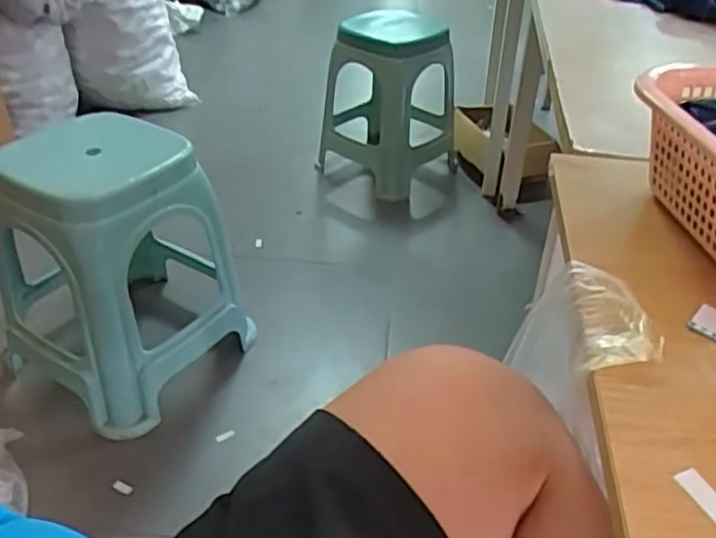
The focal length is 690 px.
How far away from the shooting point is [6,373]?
4.838ft

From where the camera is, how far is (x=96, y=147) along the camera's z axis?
1268 millimetres

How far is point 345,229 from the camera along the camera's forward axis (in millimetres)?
2104

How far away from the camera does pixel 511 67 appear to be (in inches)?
96.57

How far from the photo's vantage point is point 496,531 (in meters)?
0.437

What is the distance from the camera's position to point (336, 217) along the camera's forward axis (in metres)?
2.115

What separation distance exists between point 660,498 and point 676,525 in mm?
16

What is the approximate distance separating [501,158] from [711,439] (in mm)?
2004

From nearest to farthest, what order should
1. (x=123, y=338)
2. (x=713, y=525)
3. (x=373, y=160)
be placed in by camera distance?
(x=713, y=525)
(x=123, y=338)
(x=373, y=160)

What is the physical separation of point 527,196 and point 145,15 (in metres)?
1.406

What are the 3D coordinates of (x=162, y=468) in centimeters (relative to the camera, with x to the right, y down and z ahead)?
(-38.7, 39.7, 139.0)

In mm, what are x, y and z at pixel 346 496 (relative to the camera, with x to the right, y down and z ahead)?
(-7, 143, 437)

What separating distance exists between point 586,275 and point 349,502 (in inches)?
9.60

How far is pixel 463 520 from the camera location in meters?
0.436

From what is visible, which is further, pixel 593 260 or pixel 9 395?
pixel 9 395

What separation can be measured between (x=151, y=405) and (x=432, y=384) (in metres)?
0.994

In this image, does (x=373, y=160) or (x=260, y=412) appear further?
(x=373, y=160)

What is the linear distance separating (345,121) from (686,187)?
2026 mm

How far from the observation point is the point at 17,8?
1.824 meters

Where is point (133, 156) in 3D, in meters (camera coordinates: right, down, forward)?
(-0.401, -0.201, 1.240)

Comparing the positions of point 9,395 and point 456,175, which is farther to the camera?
point 456,175

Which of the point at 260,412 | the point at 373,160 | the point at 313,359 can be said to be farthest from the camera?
the point at 373,160

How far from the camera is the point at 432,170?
92.36 inches
